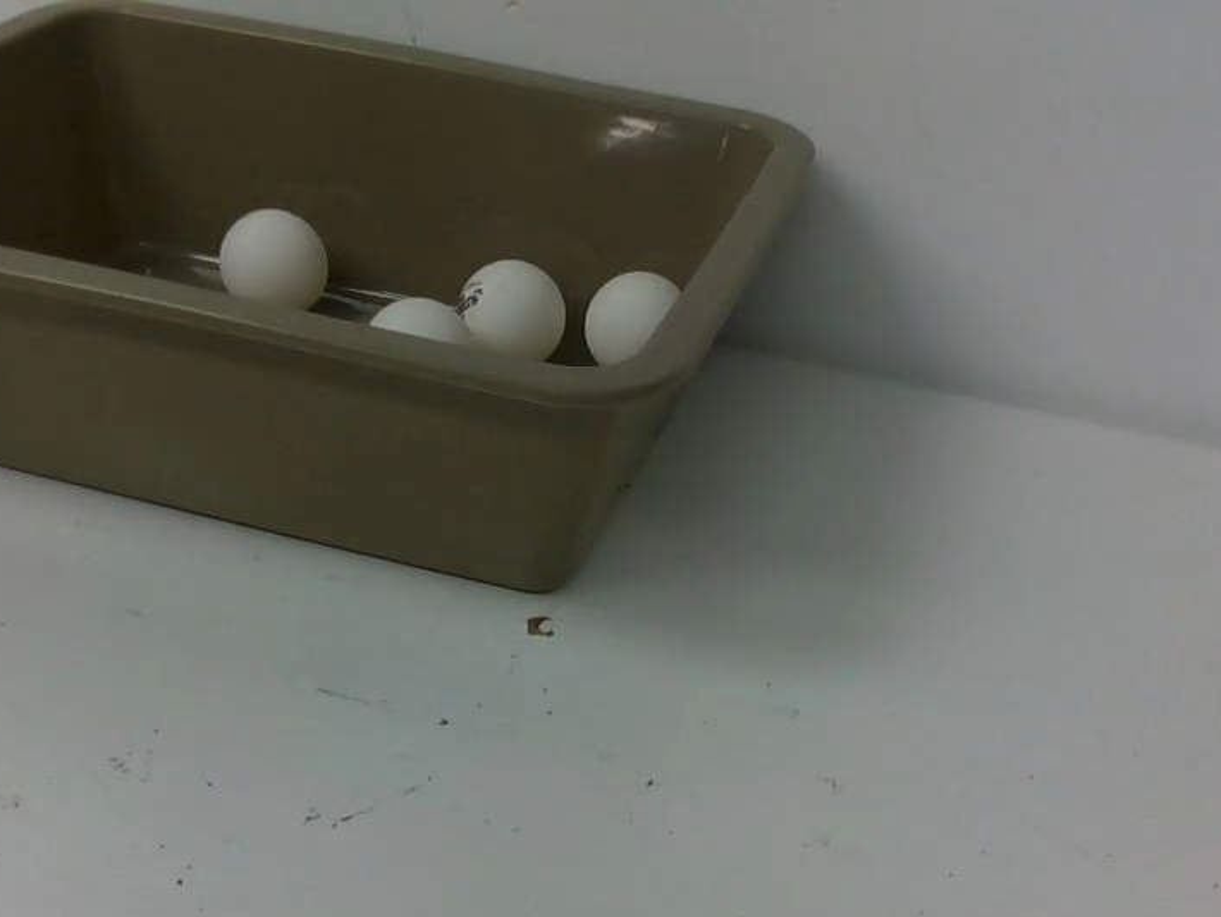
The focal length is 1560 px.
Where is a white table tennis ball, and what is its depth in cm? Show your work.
Position in the image: (272, 264)
Opposite edges: (223, 244), (326, 270)
Size in pixels = √((326 − 223)² + (270 − 244)²) = 106 px
Real size ≈ 3.9 cm
Distance from the camera = focal length × real size / size in pixels = 1560 × 3.9 / 106 = 57.4 cm
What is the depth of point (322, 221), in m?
0.623
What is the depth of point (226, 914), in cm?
37.1
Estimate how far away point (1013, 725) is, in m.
0.447
